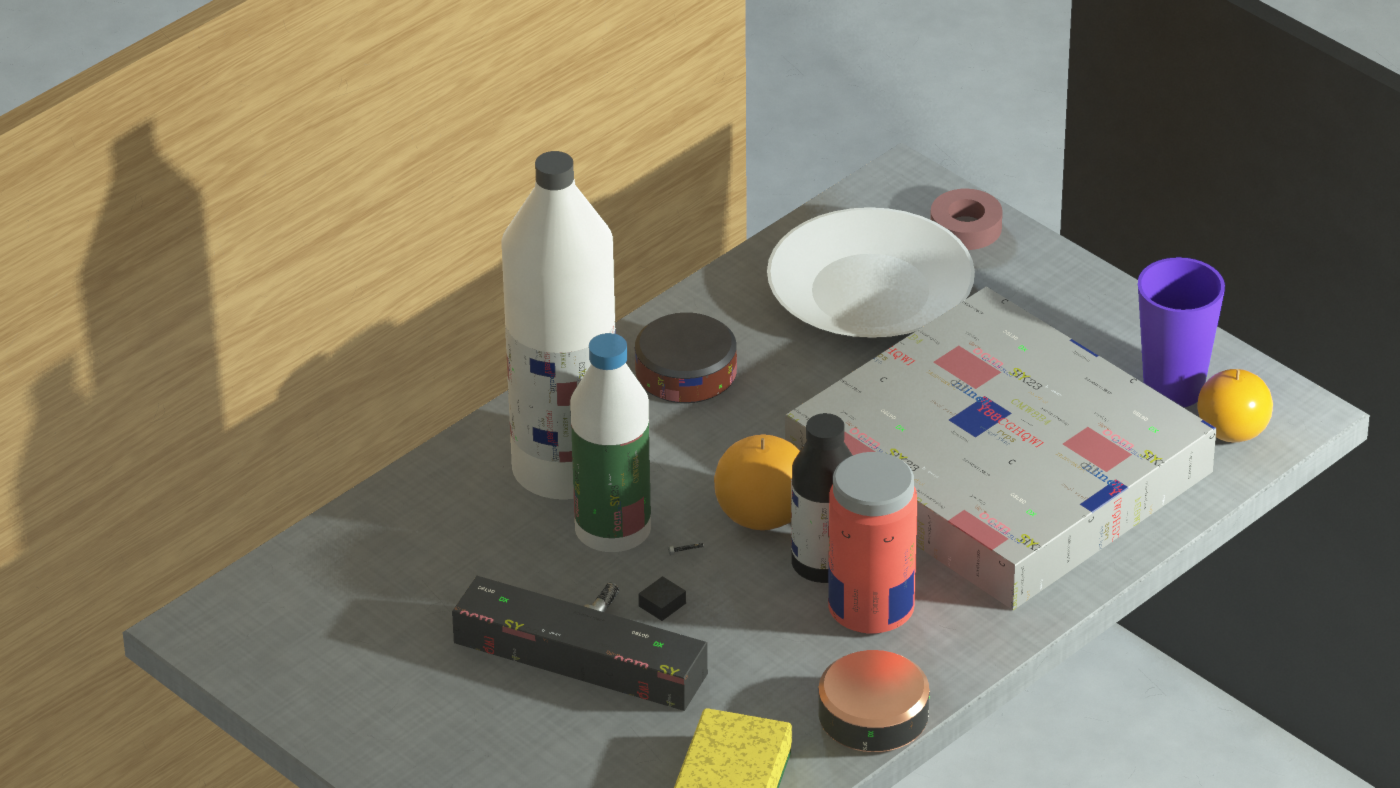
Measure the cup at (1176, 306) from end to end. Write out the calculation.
Physical size ≈ 11.3 cm
Opposite edges: (1159, 392), (1186, 258)
Size in pixels = √((1186 − 1159)² + (392 − 258)²) = 137 px
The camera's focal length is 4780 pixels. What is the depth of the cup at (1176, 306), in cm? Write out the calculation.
Depth = focal length × physical size / size in pixels = 4780 × 11.3 / 137 = 394.3 cm
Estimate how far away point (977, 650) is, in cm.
374.3
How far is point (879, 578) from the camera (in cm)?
371.3
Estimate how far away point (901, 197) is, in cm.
418.5
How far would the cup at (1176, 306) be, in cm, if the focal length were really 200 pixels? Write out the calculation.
Depth = focal length × physical size / size in pixels = 200 × 11.3 / 137 = 16.5 cm
